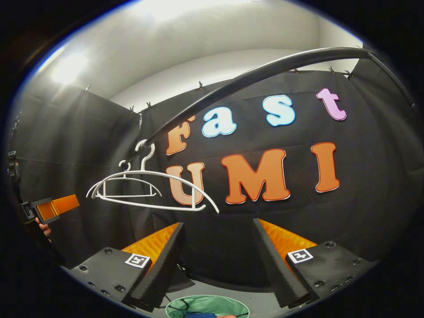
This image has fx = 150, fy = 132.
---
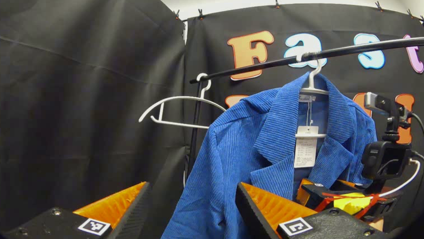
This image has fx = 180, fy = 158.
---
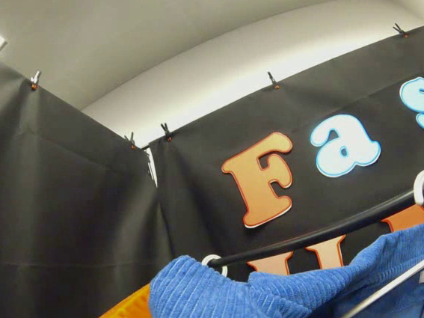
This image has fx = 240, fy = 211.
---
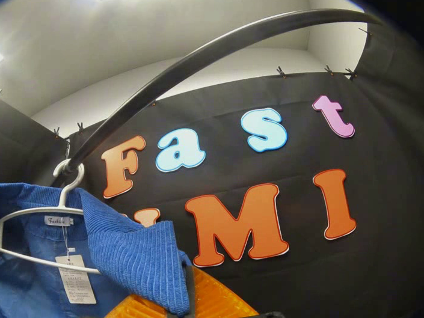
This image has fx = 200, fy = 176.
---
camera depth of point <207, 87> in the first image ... 1220 mm
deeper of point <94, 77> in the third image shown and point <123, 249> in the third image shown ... Point <94, 77> in the third image shown
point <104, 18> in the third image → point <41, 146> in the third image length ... 1531 mm
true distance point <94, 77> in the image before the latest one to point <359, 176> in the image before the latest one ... 2316 mm
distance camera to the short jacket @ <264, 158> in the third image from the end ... 297 mm
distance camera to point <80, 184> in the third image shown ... 636 mm
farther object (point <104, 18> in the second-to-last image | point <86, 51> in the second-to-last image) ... Point <86, 51> in the second-to-last image
